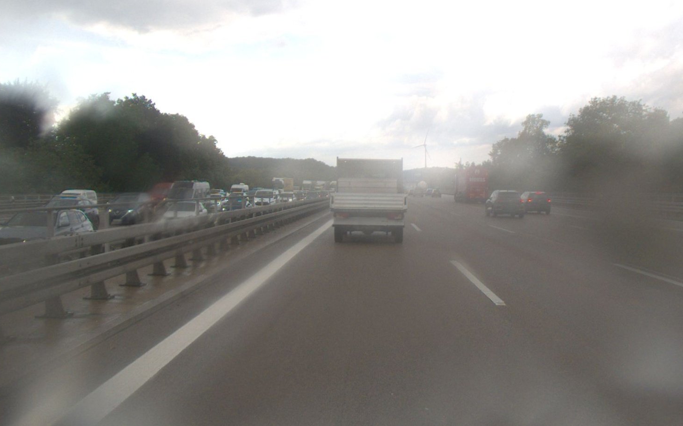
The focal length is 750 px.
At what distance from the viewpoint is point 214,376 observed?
6252 millimetres

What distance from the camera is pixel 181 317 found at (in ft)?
29.4

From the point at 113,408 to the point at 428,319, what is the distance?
14.8ft

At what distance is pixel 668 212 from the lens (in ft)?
148

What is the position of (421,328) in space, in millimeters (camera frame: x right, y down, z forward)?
(885, 1206, 8254)

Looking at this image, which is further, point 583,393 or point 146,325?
point 146,325

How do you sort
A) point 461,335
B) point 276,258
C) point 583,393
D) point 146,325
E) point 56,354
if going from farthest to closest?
point 276,258 → point 146,325 → point 461,335 → point 56,354 → point 583,393

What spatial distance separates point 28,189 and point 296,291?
77445 mm

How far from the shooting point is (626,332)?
813cm

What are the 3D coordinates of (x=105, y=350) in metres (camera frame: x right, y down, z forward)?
(-2.16, 1.21, 7.12)

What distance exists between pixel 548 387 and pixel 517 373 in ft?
1.42

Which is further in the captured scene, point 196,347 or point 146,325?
point 146,325

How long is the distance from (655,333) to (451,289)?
413 cm

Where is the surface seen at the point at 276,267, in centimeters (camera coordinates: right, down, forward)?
(-125, 100, 1466)

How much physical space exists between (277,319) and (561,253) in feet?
36.8

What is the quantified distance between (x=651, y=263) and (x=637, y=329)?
8.30 m

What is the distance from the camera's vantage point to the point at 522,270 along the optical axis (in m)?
14.2

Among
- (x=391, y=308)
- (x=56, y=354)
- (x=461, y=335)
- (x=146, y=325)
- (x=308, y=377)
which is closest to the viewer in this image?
(x=308, y=377)

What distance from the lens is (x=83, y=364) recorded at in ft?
21.7

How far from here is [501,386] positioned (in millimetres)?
5855

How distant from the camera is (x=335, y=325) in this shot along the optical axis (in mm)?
8428

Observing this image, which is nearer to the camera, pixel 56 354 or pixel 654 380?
pixel 654 380

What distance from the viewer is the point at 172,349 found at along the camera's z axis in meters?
7.23
